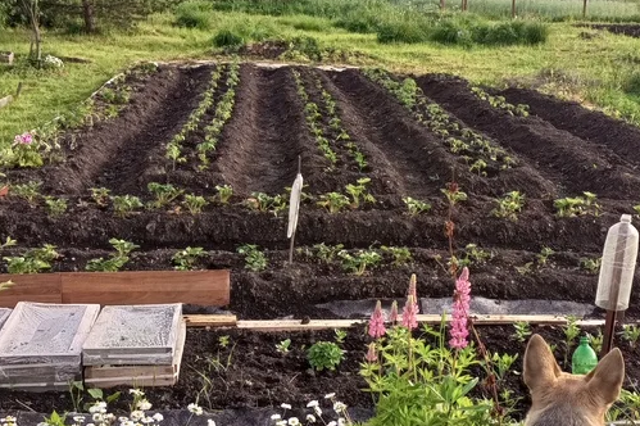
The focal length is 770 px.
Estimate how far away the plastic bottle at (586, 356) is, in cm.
393.4
